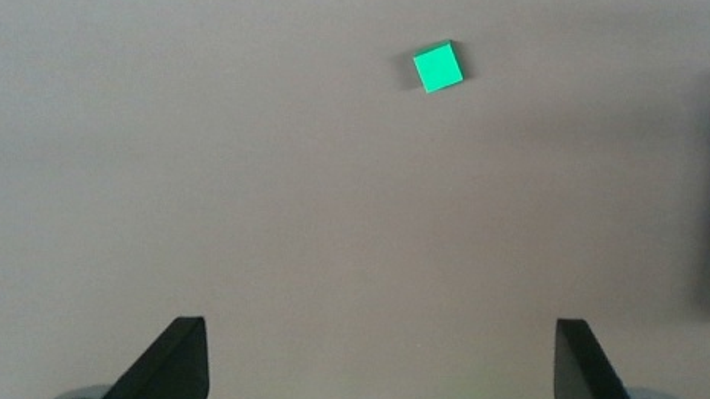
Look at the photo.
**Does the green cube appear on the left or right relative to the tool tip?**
right

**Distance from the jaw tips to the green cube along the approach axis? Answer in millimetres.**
391mm

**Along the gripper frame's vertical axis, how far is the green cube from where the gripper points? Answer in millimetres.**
91mm up

